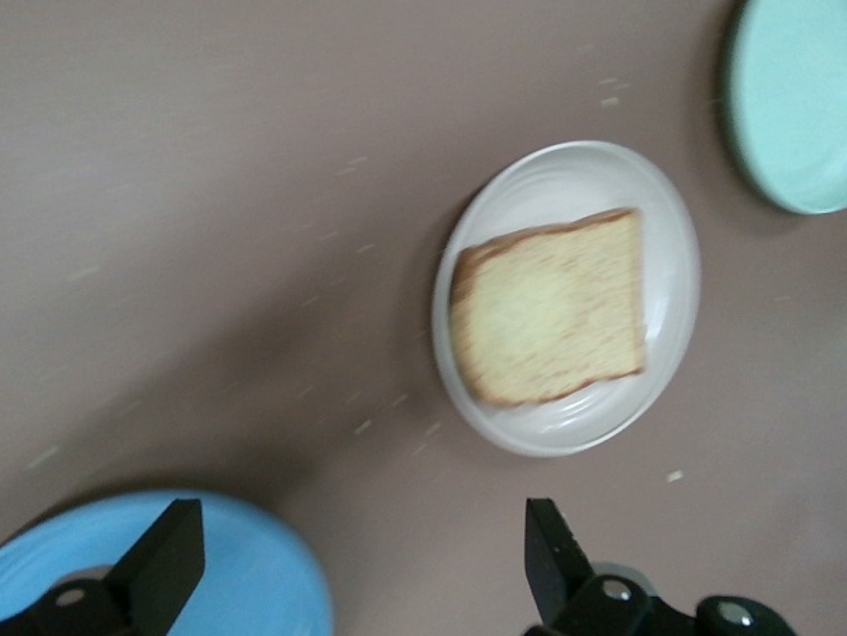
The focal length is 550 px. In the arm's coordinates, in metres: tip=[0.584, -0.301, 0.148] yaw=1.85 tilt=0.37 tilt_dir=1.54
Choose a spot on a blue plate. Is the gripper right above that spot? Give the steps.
Blue plate: pixel (262, 585)
Going straight down, the gripper lands at: (284, 364)
Offset right in the picture: about -0.023 m
Offset up in the picture: about -0.129 m
Picture right, in the arm's axes = (cos(yaw), sin(yaw)) = (cos(1.85), sin(1.85)) = (-0.276, 0.961)
Picture up, in the arm's axes = (-sin(yaw), cos(yaw)) = (-0.961, -0.276)
Move = offset right * picture right + offset up * picture up = -0.023 * (-0.276, 0.961) + (-0.129) * (-0.961, -0.276) = (0.130, 0.014) m
Goal = tip + move = (0.584, -0.301) + (0.130, 0.014) = (0.714, -0.287) m
Distance to move = sqrt(0.130^2 + 0.014^2) = 0.131 m
Lined up (within 0.02 m)? 0.131 >= 0.02, so no
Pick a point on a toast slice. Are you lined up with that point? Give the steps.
Toast slice: pixel (547, 301)
Going straight down, the gripper lands at: (284, 364)
Offset right in the picture: about 0.163 m
Offset up in the picture: about 0.025 m
Picture right, in the arm's axes = (cos(yaw), sin(yaw)) = (cos(1.85), sin(1.85)) = (-0.276, 0.961)
Picture up, in the arm's axes = (-sin(yaw), cos(yaw)) = (-0.961, -0.276)
Move = offset right * picture right + offset up * picture up = 0.163 * (-0.276, 0.961) + 0.025 * (-0.961, -0.276) = (-0.069, 0.150) m
Goal = tip + move = (0.584, -0.301) + (-0.069, 0.150) = (0.515, -0.151) m
Distance to move = sqrt((-0.069)^2 + 0.150^2) = 0.165 m
Lined up (within 0.02 m)? 0.165 >= 0.02, so no
